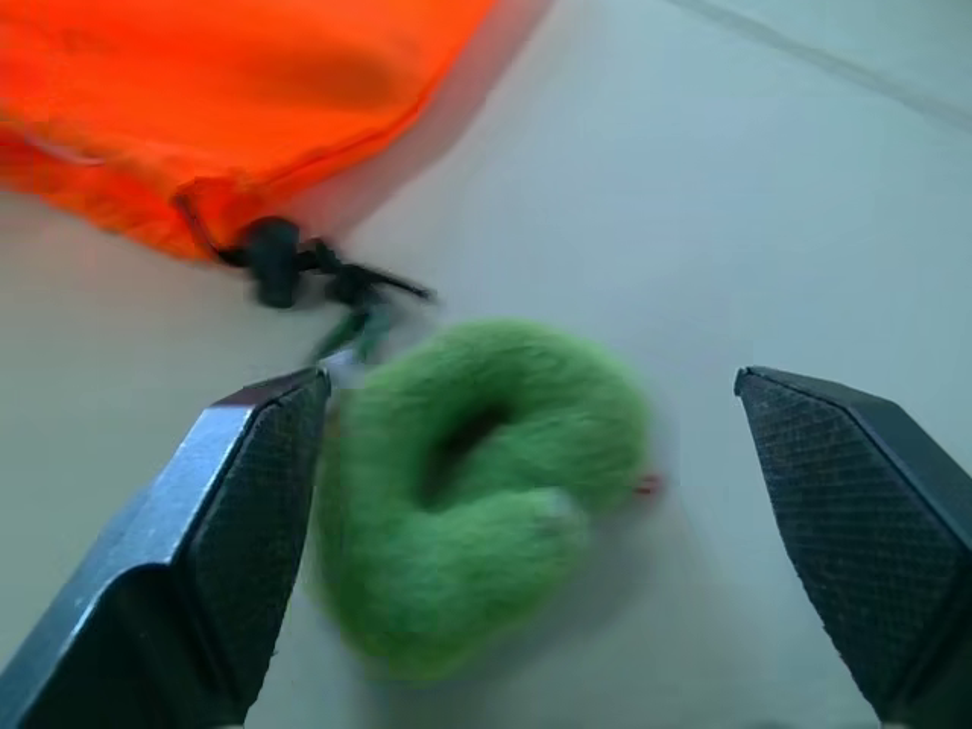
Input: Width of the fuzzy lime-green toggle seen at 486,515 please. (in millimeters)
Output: 63 mm.
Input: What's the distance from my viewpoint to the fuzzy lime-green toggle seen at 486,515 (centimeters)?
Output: 9.3 cm.
